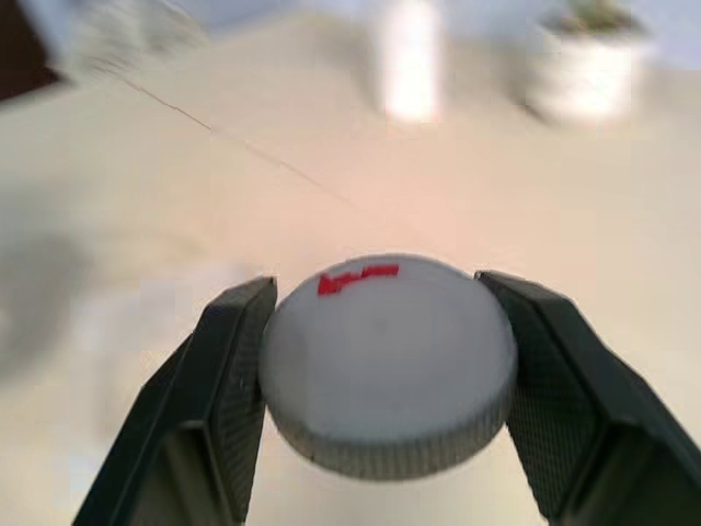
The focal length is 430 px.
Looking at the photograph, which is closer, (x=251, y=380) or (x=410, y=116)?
(x=251, y=380)

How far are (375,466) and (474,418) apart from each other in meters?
0.02

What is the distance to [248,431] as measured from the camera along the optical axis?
0.07m

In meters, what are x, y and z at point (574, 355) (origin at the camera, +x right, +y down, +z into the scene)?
(0.034, 0.014, 0.063)

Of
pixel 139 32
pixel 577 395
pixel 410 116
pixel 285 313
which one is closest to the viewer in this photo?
pixel 577 395

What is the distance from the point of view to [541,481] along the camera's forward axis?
2.72 inches

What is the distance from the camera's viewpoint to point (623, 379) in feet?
0.20

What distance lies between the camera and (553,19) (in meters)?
0.40

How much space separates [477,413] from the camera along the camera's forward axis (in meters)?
0.07

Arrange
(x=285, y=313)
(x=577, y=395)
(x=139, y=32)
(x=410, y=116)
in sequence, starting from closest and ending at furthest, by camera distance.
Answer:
(x=577, y=395) < (x=285, y=313) < (x=410, y=116) < (x=139, y=32)

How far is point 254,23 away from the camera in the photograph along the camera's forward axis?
818mm

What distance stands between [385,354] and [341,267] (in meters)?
0.03

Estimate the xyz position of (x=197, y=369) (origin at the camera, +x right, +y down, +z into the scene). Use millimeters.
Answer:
(-21, 16, 63)

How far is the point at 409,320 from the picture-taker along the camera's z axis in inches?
3.16

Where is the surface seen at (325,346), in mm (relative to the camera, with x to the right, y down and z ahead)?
(-3, 15, 78)

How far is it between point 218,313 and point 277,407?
1.9cm

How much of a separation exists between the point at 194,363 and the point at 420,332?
0.127 ft

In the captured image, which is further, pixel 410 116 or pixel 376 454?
pixel 410 116

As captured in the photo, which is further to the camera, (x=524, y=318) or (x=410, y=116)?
(x=410, y=116)

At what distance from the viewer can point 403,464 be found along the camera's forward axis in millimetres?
65

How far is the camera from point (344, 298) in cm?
8.6
